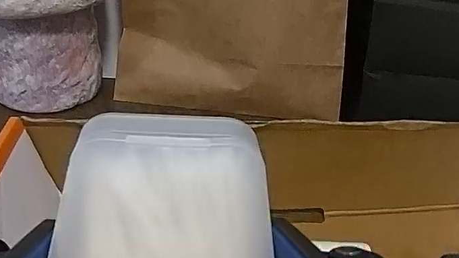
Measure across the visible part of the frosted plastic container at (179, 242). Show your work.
Actual size: about 5.7 cm
Endpoints: (51, 245), (271, 241)
Size in the image = sqrt((271 - 51)^2 + (245 - 241)^2) = 220 px
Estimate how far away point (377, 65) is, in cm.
38.2
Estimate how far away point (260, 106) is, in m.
0.440
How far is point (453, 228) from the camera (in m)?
0.297
